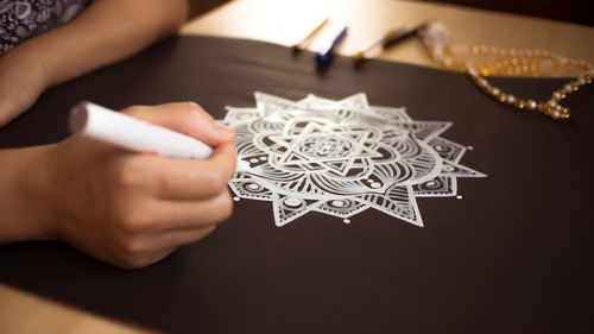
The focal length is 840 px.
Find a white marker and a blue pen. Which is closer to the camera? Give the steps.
White marker: pixel (136, 134), depth ≈ 55.3 cm
Blue pen: pixel (332, 46), depth ≈ 96.9 cm
Comparison: 55.3 < 96.9
Answer: white marker
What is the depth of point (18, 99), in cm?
79.3
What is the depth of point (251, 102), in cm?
84.6
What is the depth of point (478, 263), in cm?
64.1
